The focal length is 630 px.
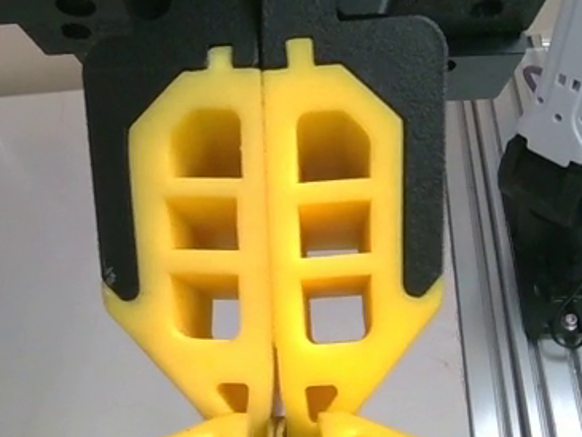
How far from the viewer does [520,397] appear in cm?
51.9

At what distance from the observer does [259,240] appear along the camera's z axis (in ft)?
0.301

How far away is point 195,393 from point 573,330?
0.512 meters

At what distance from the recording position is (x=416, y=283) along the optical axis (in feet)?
0.300

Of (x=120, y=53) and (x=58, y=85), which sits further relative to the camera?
(x=58, y=85)

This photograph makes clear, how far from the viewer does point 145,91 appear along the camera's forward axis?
0.295 feet

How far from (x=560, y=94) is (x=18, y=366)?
21.21 inches

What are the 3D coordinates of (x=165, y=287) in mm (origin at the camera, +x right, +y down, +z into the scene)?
(-19, 10, 93)

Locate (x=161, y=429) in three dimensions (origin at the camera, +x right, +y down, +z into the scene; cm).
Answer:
(-11.3, 18.5, 54.6)

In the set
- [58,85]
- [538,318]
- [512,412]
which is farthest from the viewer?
[58,85]

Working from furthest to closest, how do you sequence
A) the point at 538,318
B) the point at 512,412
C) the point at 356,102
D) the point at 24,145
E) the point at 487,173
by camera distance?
the point at 24,145, the point at 487,173, the point at 538,318, the point at 512,412, the point at 356,102

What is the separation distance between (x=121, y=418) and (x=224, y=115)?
0.525m

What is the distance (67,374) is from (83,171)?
0.270m

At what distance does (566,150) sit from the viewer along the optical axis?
1.520 feet

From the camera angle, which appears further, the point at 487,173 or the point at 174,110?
the point at 487,173

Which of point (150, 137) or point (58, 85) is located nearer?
point (150, 137)

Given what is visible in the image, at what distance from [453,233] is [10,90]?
68.4 centimetres

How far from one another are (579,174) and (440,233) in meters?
0.422

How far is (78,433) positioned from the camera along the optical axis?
556mm

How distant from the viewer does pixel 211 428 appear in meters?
0.085

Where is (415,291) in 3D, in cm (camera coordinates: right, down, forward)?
(1.8, 1.1, 9.2)

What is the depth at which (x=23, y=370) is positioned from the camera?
0.603 metres

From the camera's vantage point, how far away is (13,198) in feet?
2.474
